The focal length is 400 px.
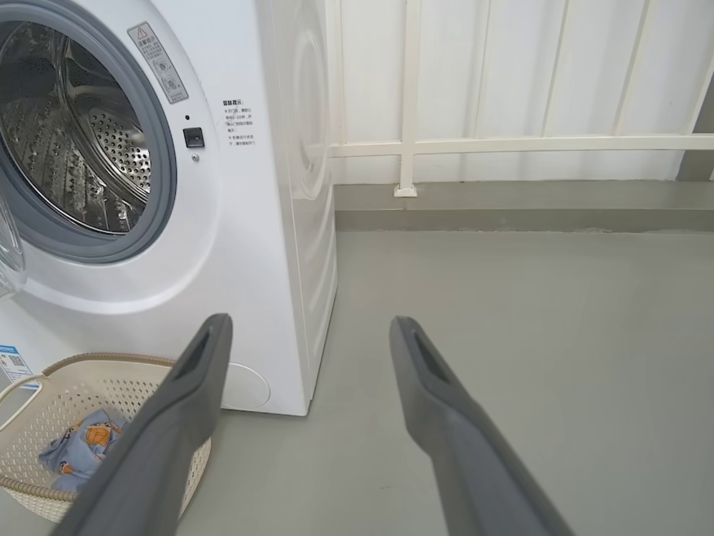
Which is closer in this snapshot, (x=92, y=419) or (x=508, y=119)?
(x=92, y=419)

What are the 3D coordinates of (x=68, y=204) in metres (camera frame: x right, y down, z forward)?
(-0.426, -0.093, 0.535)

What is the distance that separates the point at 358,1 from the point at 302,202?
0.79 m

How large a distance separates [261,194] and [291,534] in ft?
1.35

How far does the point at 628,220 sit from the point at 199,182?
43.75 inches

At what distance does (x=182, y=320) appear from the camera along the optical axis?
53.3cm

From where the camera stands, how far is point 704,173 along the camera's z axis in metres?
1.20

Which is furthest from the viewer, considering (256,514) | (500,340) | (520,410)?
(500,340)

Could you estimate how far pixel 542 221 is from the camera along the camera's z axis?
115.8cm

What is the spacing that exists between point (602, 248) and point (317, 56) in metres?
0.85

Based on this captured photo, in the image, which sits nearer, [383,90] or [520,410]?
[520,410]

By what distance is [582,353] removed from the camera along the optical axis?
0.76m

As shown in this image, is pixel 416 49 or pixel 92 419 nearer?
pixel 92 419

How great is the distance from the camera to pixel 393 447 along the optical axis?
59.2 cm

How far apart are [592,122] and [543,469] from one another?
36.34 inches

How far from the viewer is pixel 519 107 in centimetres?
113.4

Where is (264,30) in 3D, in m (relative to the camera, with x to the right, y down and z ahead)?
(-0.086, -0.220, 0.358)

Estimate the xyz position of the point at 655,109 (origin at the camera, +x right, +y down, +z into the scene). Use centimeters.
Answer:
(75.0, -40.1, 110.4)

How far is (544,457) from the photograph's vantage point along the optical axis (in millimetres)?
581

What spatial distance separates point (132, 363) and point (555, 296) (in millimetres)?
827

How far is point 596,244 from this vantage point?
43.22 inches

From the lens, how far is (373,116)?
117.6 cm

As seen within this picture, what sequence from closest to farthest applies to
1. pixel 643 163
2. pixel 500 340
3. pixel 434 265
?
pixel 500 340 < pixel 434 265 < pixel 643 163
